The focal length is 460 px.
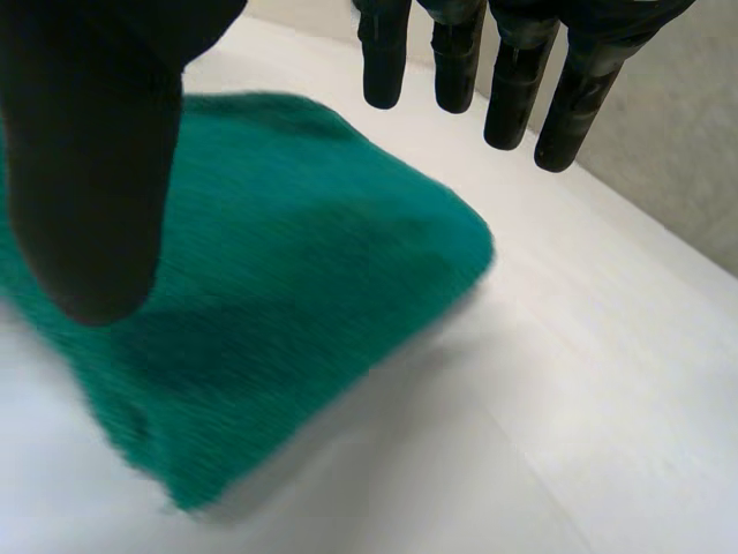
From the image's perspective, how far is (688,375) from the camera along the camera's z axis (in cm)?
31.0

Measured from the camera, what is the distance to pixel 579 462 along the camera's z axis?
207mm

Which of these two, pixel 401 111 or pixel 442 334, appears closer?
pixel 442 334

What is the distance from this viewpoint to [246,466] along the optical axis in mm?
148

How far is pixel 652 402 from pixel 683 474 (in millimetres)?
48

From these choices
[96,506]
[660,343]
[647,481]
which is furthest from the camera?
[660,343]

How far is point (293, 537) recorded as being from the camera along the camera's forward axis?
0.139 meters

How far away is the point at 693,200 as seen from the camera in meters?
0.600

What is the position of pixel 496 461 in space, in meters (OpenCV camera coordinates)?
(0.055, 0.079, 0.190)

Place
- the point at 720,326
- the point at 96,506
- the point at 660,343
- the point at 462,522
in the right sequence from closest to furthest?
the point at 96,506
the point at 462,522
the point at 660,343
the point at 720,326

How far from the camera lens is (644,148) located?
0.644 m

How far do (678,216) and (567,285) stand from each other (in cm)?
39.5

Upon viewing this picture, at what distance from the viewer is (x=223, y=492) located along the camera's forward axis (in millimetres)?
141

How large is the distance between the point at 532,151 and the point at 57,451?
660mm

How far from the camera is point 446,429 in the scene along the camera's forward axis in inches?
7.59

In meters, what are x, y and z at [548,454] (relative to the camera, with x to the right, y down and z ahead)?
(0.083, 0.082, 0.204)

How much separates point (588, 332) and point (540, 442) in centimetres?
12.3

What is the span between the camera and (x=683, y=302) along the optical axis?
1.370 feet

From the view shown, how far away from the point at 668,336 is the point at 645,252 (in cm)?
18.0

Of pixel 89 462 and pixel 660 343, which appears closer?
pixel 89 462

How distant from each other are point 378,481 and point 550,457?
0.088 metres

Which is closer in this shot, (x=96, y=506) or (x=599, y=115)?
(x=96, y=506)

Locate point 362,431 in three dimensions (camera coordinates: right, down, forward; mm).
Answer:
(-1, 61, 177)
